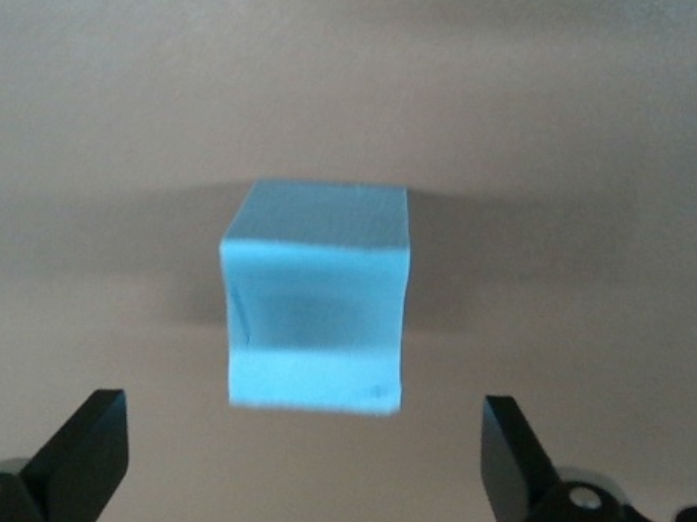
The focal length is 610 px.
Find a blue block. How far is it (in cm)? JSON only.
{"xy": [314, 296], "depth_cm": 18.2}
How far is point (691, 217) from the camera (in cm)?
22.9
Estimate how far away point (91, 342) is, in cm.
26.7
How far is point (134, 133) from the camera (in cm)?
23.1
